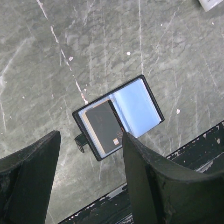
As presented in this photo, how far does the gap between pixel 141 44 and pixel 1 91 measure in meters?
0.270

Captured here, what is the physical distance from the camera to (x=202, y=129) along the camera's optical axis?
420mm

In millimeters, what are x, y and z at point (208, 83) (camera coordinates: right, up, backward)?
(216, 64, -423)

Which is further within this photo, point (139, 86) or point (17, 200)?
point (139, 86)

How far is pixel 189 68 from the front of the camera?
40.5 centimetres

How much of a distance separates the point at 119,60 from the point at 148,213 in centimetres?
30.9

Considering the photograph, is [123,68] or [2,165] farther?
[123,68]

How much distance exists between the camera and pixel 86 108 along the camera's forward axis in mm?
323

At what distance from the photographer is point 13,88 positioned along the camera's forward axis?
0.289 m

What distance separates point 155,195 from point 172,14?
0.415 meters

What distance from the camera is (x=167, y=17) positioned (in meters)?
0.386

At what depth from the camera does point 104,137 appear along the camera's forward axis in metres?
0.332

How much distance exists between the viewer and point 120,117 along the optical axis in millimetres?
342

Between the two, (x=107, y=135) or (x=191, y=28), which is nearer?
(x=107, y=135)

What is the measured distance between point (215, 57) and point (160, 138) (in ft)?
0.748

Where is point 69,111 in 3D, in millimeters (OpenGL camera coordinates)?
(-76, 0, -320)

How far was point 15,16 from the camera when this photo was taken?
0.945ft
